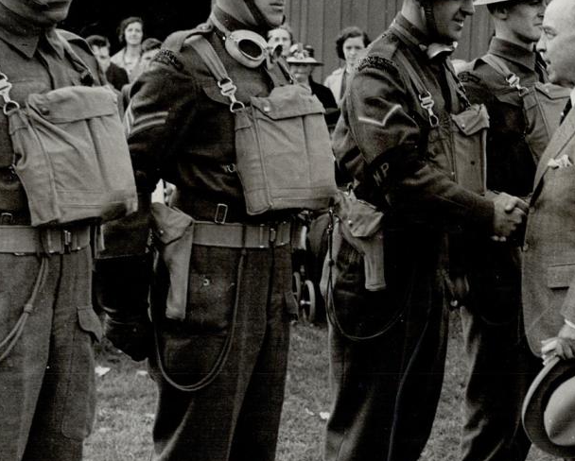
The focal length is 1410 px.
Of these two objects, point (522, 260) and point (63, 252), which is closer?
point (63, 252)

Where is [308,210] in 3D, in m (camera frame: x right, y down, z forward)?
(0.07, -0.07, 4.70)

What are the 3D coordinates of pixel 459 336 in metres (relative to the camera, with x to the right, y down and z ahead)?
(1.27, 0.79, 10.44)

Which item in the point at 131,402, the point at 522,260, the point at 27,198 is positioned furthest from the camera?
the point at 131,402

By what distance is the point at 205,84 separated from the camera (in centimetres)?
458

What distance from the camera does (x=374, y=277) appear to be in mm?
5203

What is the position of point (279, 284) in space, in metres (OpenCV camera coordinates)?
(-0.03, 0.18, 4.77)

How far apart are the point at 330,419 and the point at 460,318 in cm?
594

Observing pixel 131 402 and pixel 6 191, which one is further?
pixel 131 402

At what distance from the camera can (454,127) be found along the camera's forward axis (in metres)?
5.39

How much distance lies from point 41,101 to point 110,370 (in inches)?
221

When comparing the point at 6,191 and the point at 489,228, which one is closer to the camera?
the point at 6,191

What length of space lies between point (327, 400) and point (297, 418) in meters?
0.43

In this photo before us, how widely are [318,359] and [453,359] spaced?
0.93 m

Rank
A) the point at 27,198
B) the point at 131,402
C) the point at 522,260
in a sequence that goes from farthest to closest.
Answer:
1. the point at 131,402
2. the point at 522,260
3. the point at 27,198

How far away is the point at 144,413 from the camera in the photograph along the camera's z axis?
27.1 ft

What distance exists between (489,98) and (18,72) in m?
2.41

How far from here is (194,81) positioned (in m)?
4.57

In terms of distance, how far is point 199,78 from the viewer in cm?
459

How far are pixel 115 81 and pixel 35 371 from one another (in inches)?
381

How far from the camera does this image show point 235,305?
465cm

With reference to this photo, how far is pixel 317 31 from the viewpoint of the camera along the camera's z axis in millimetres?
14381

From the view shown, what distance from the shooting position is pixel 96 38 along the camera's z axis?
15.3 metres
